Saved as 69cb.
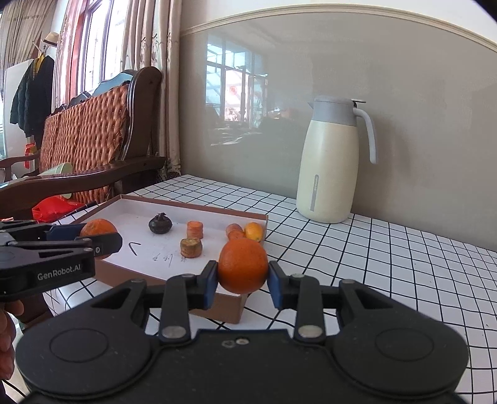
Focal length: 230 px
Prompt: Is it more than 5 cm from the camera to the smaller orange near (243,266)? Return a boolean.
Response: True

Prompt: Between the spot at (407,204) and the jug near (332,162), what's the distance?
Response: 25.8 cm.

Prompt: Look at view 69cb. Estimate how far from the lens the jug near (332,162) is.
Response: 44.0 cm.

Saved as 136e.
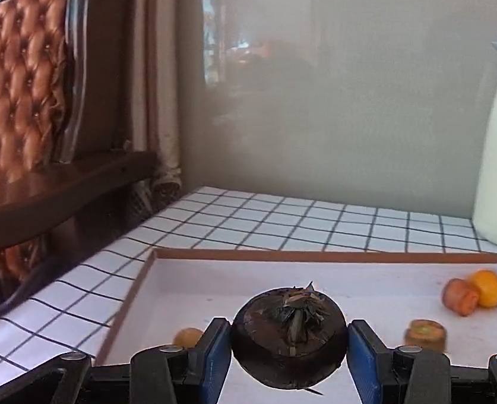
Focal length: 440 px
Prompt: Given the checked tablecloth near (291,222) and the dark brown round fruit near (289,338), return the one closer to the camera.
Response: The dark brown round fruit.

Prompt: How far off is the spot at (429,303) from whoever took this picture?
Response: 37.5 cm.

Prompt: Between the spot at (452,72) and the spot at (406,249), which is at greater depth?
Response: The spot at (452,72).

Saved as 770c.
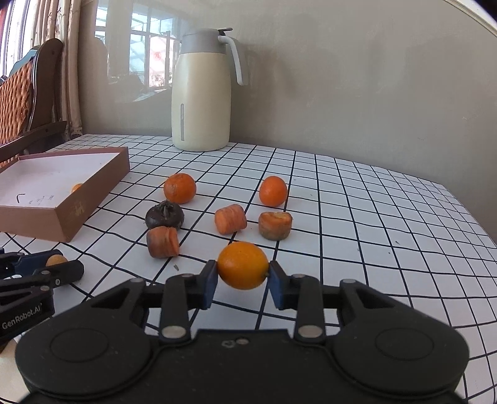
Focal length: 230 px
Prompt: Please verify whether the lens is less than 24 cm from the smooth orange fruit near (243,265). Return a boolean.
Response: True

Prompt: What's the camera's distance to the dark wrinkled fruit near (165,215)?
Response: 23.1 cm.

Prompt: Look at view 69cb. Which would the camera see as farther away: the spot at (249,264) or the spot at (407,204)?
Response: The spot at (407,204).

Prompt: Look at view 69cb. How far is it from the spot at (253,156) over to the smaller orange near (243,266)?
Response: 59.9 cm.

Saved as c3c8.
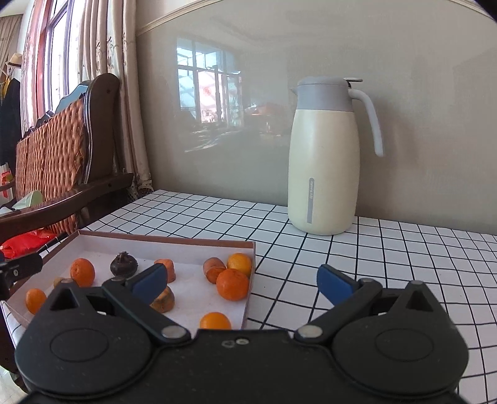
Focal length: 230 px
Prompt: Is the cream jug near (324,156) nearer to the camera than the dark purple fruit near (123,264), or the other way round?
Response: The dark purple fruit.

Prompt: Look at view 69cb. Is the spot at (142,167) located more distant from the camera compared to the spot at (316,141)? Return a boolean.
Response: True

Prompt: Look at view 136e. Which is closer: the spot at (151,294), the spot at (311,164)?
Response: The spot at (151,294).

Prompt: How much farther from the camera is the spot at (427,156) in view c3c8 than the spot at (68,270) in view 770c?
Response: 21.4 cm.

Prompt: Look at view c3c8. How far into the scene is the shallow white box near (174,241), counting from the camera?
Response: 32.7 cm.

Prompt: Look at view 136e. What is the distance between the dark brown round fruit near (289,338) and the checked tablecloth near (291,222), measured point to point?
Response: 45.5 cm.

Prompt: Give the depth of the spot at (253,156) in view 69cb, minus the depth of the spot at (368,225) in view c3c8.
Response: 27.4 cm.

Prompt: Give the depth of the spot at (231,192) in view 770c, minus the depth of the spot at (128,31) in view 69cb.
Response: -34.7 cm.

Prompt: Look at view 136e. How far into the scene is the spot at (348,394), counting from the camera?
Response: 27.3 cm.

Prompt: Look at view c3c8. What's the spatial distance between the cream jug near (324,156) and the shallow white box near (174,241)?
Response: 26.6 cm.

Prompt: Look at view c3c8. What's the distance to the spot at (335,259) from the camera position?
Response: 33.4 cm.

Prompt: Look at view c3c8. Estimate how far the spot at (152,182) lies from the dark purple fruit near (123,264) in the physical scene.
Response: 50.0 cm.

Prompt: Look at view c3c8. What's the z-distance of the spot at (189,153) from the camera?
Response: 64.1 cm.

